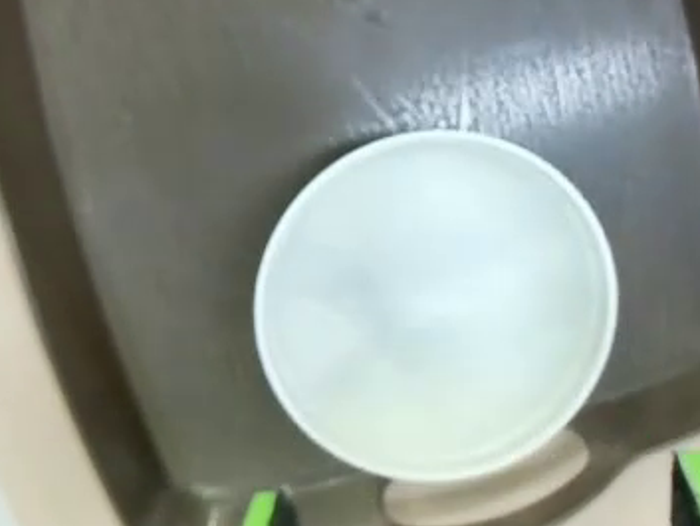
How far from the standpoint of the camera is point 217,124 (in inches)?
10.10

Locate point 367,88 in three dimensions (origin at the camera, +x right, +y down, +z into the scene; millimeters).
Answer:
(6, -63, 255)

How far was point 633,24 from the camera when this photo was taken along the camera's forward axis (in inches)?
9.87

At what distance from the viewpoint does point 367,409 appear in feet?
0.804

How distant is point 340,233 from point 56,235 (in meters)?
0.107

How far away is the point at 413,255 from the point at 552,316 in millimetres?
55

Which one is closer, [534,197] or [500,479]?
[534,197]

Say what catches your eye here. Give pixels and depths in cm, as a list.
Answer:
- bowl (439, 304): 26.3 cm

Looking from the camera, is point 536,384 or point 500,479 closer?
point 536,384

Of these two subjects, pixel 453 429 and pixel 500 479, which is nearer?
pixel 453 429

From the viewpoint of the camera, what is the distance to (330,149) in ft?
0.853

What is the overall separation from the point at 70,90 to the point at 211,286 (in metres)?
0.091

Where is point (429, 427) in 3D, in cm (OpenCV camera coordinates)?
(2.7, 5.7, 24.5)

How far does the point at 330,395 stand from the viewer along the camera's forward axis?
237 mm

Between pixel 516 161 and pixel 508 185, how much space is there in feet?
0.066

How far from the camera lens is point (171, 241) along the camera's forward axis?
0.266 m

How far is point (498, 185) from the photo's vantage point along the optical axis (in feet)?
0.777

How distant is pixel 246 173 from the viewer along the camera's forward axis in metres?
0.261
